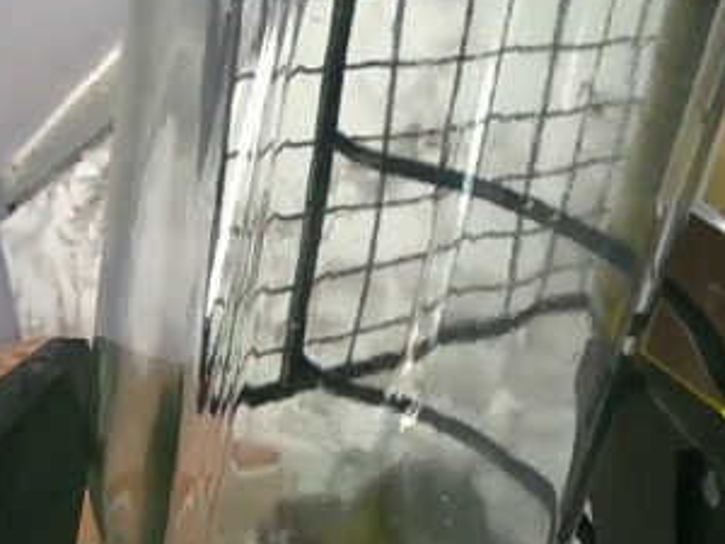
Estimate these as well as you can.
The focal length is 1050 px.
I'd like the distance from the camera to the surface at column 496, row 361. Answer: 0.119 m
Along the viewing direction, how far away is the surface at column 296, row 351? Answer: 0.116 m
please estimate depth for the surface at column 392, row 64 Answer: 0.106 m
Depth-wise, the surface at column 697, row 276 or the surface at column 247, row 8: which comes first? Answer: the surface at column 247, row 8
